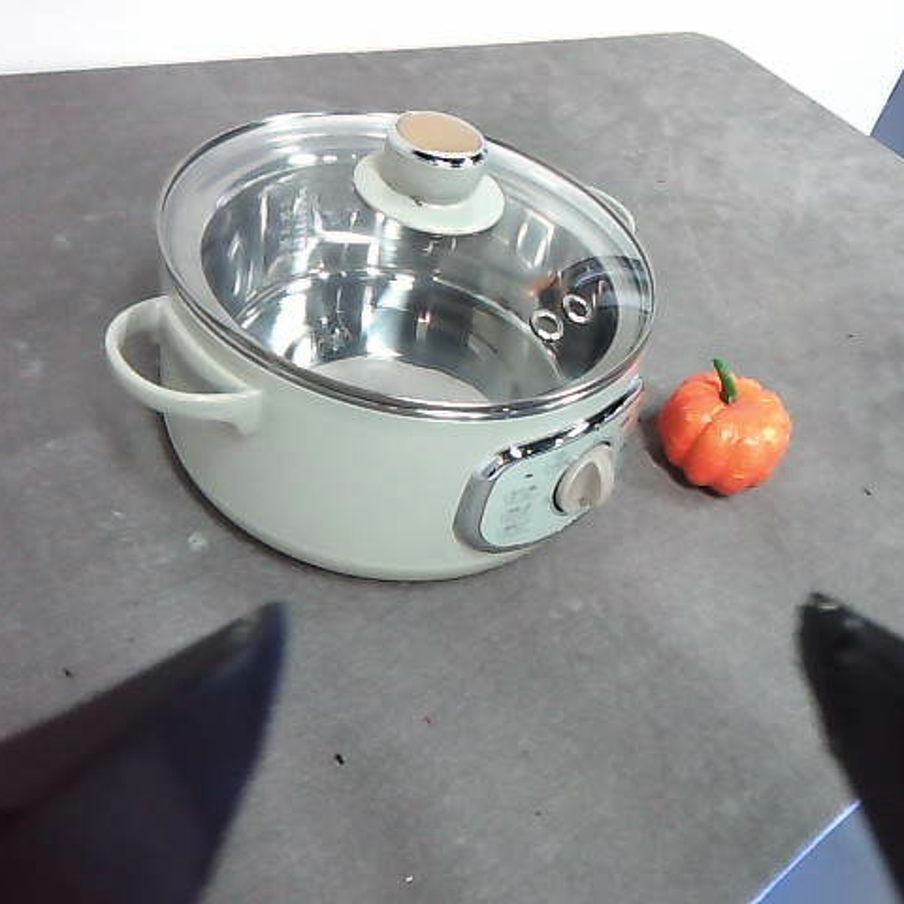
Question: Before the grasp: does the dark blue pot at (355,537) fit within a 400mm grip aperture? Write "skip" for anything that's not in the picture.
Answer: skip

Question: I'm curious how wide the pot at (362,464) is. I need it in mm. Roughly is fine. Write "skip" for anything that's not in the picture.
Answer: 226mm

